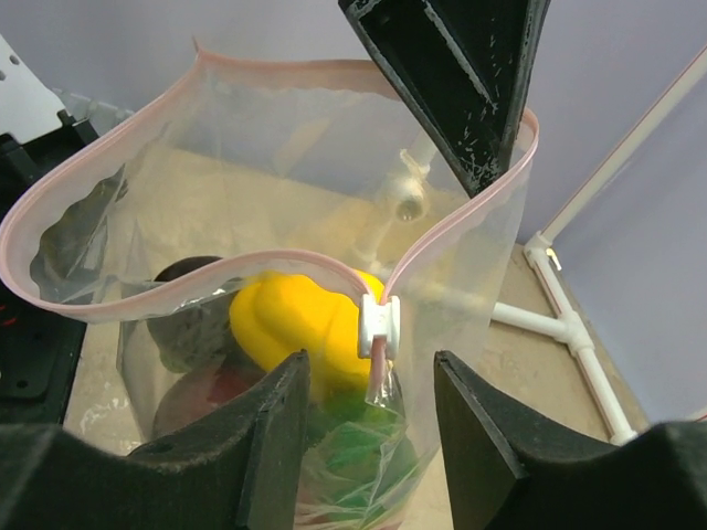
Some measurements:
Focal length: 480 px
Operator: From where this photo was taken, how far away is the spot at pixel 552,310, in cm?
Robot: Approximately 73.2 cm
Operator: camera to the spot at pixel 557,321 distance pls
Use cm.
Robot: Approximately 66.9 cm
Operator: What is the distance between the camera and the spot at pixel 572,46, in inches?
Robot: Approximately 24.6 in
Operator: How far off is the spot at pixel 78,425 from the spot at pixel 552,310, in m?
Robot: Approximately 0.638 m
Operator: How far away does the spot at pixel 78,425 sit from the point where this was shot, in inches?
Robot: Approximately 13.7 in
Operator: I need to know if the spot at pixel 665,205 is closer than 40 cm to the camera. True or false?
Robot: False
